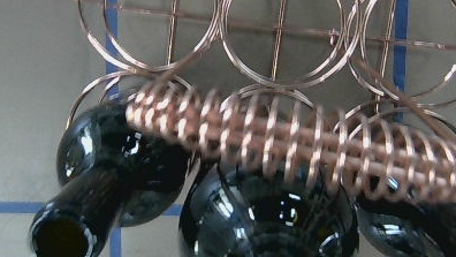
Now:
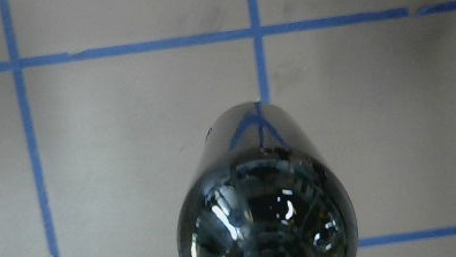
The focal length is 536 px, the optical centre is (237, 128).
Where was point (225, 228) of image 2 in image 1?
moved
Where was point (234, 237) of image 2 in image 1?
moved
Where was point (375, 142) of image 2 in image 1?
out of view
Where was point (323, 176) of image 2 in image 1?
moved
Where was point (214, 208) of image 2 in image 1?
moved
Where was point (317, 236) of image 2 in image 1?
moved
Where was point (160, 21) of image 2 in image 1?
[5, 183]
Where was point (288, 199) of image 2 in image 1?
moved
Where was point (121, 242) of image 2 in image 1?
out of view
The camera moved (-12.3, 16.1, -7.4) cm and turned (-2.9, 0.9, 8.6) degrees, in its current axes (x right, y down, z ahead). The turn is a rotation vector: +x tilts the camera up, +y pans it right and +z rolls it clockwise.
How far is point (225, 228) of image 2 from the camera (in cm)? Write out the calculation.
In image 1: it moved, so can't triangulate
Depth by eye ~ 19.2 cm
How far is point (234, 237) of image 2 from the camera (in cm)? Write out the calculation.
In image 1: it moved, so can't triangulate
Depth by eye ~ 18.7 cm
